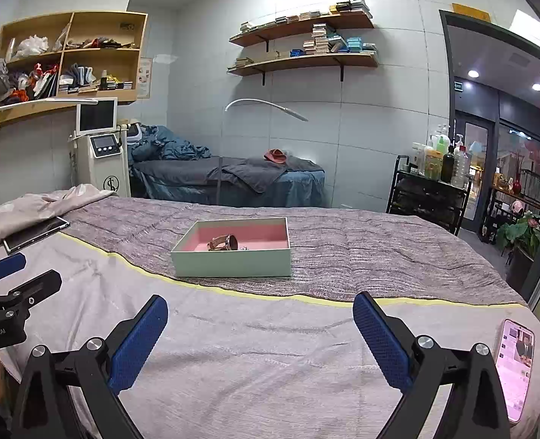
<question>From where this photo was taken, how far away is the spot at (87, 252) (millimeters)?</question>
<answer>Close to 392 mm.</answer>
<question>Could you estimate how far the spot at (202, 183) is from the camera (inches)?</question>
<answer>Roughly 50.6 in.</answer>
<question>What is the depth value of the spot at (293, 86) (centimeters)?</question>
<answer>Roughly 155.8 cm from the viewpoint.</answer>
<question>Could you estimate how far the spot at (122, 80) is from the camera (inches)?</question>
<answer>It's roughly 56.9 in from the lens.</answer>
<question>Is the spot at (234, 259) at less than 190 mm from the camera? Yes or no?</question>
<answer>no</answer>
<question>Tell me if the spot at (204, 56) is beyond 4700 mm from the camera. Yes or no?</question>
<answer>no</answer>
